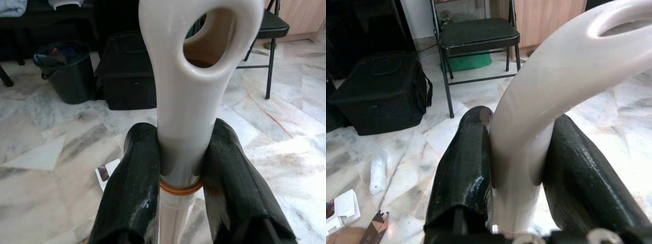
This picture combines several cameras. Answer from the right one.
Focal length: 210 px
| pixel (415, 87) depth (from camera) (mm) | 1012 |
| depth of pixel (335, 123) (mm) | 1047 |
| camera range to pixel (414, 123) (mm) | 1047 |
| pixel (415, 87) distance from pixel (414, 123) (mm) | 184 |
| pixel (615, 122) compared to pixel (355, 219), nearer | pixel (355, 219) |
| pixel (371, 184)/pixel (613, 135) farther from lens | pixel (613, 135) |
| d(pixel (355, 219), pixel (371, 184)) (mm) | 126 |
